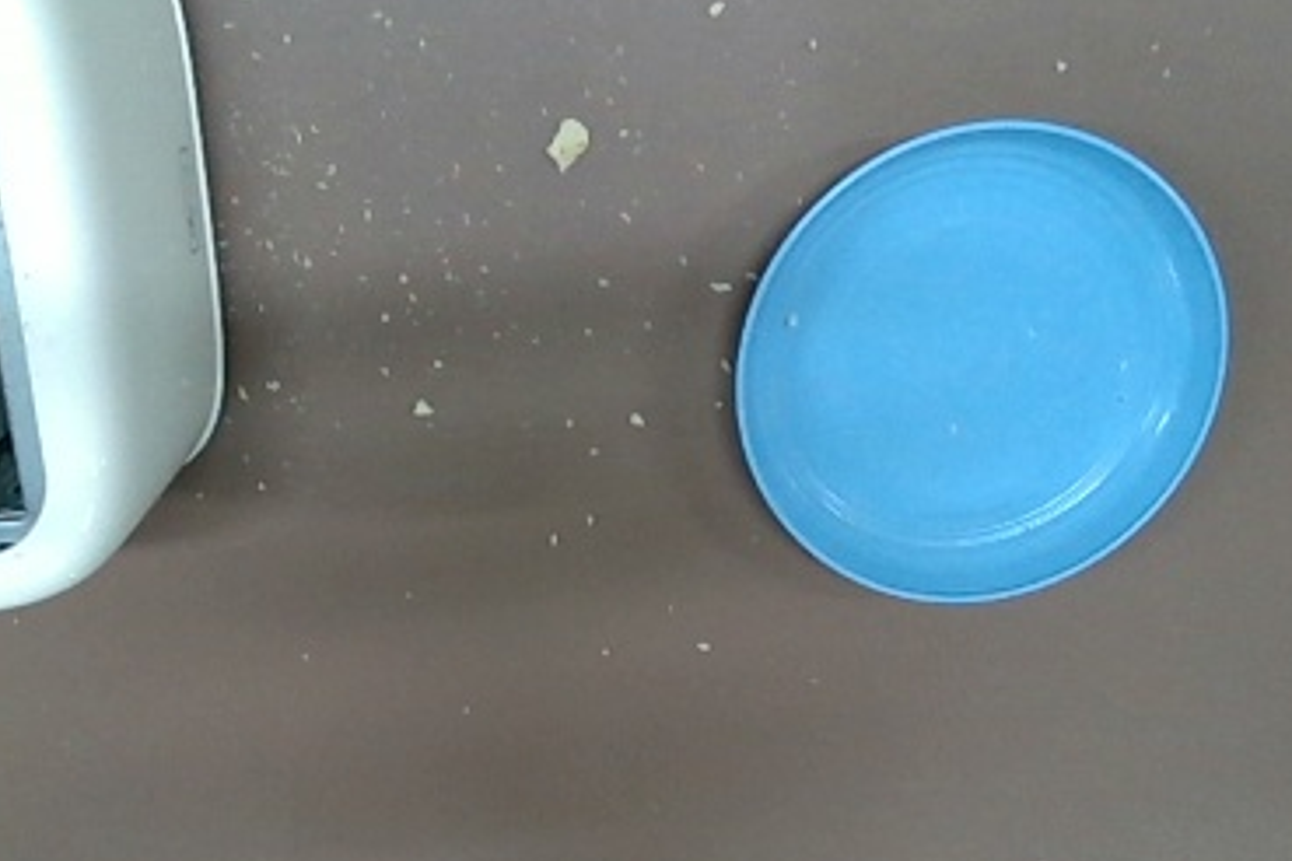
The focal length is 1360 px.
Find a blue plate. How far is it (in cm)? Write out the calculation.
Pixel: (982, 362)
Endpoints: (740, 362), (1223, 362)
Size in the image = 1223 - 740 = 483 px
Real size ≈ 19.7 cm
Depth = focal length · real size / size in the image = 1360 · 19.7 / 483 = 55.5 cm
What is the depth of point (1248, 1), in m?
0.52
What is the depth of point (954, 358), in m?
0.56
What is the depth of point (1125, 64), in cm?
52.7
